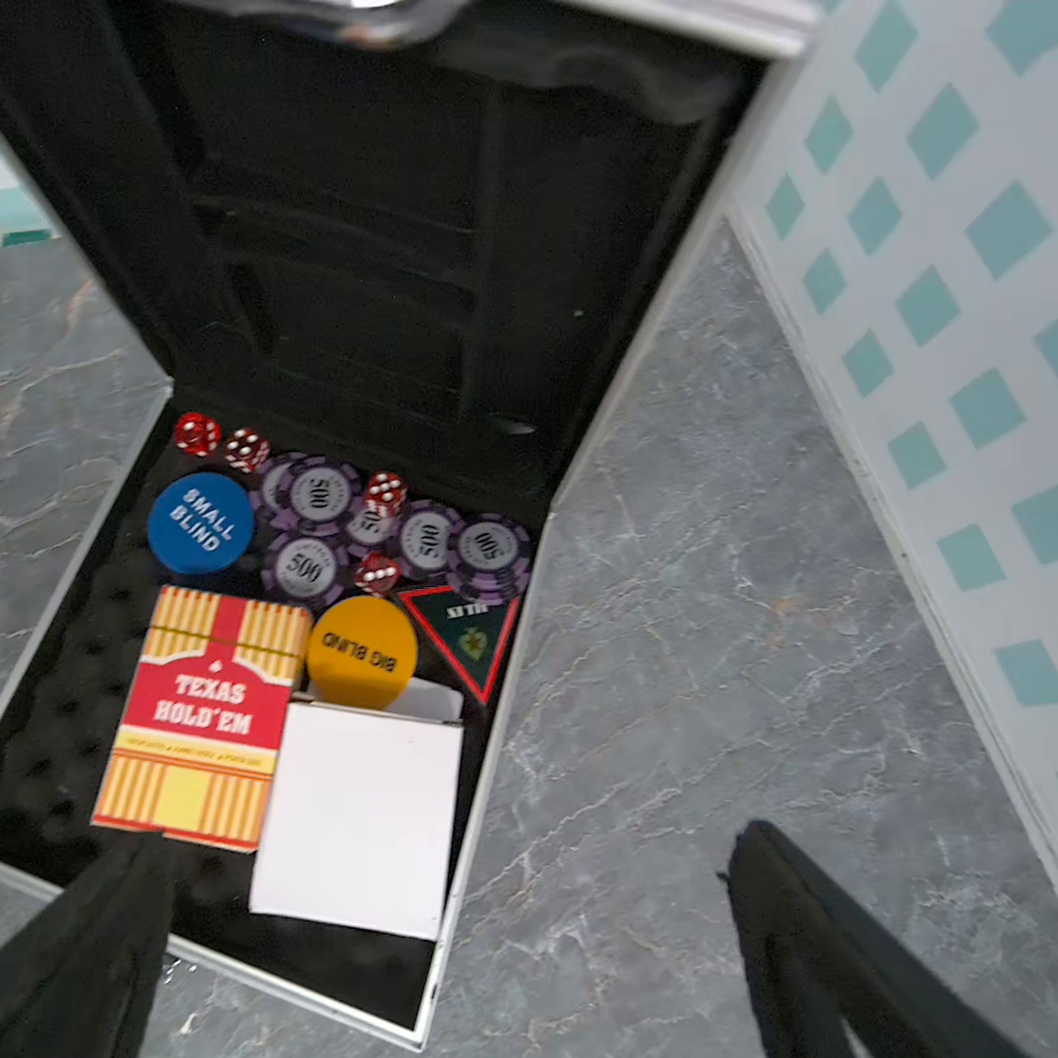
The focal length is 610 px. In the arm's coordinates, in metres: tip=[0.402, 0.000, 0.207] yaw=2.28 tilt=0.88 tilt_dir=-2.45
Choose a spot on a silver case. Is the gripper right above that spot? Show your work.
Silver case: pixel (292, 989)
Spot straight below the gripper: (433, 846)
Offset right in the image ≈ -0.052 m
Offset up in the image ≈ -0.047 m
Image right, in the arm's axes = (cos(yaw), sin(yaw)) = (cos(2.28), sin(2.28)) = (-0.651, 0.759)
Image up, in the arm's axes = (-sin(yaw), cos(yaw)) = (-0.759, -0.651)
Move = offset right × image right + offset up × image up = -0.052 × (-0.651, 0.759) + (-0.047) × (-0.759, -0.651) = (0.070, -0.009) m
Target = tip + move = (0.402, 0.000) + (0.070, -0.009) = (0.472, -0.009) m
Distance to move = √(0.070² + (-0.009)²) = 0.071 m
Lined up (within 0.02 m)? 0.071 ≥ 0.02, so no
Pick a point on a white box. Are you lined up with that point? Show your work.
White box: pixel (363, 817)
Spot straight below the gripper: (433, 846)
Offset right in the image ≈ -0.028 m
Offset up in the image ≈ 0.009 m
Image right, in the arm's axes = (cos(yaw), sin(yaw)) = (cos(2.28), sin(2.28)) = (-0.651, 0.759)
Image up, in the arm's axes = (-sin(yaw), cos(yaw)) = (-0.759, -0.651)
Move = offset right × image right + offset up × image up = -0.028 × (-0.651, 0.759) + 0.009 × (-0.759, -0.651) = (0.011, -0.027) m
Target = tip + move = (0.402, 0.000) + (0.011, -0.027) = (0.413, -0.027) m
Distance to move = √(0.011² + (-0.027)²) = 0.029 m
Lined up (within 0.02 m)? 0.029 ≥ 0.02, so no
